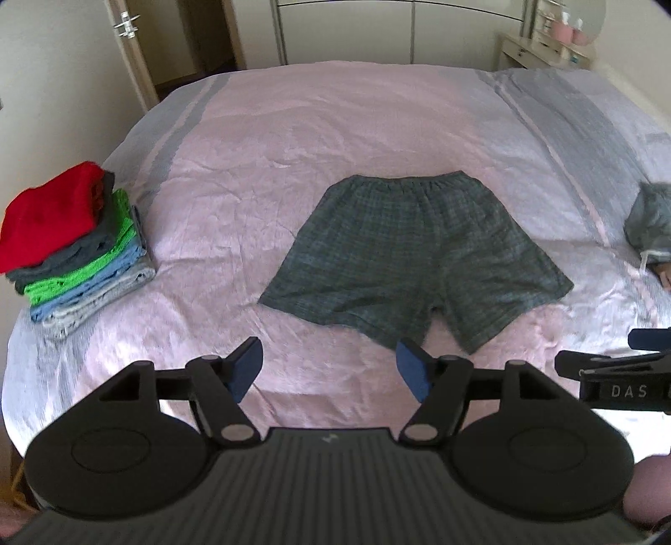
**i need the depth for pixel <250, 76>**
104.8cm from the camera.

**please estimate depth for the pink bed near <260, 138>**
Approximately 77.0cm.

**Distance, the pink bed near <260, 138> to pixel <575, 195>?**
I'd say 84.0cm.

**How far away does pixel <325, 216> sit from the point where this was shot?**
About 59.0cm from the camera.

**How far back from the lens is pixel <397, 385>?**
Close to 40.7cm.

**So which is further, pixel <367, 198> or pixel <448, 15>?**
Pixel <448, 15> is deeper.

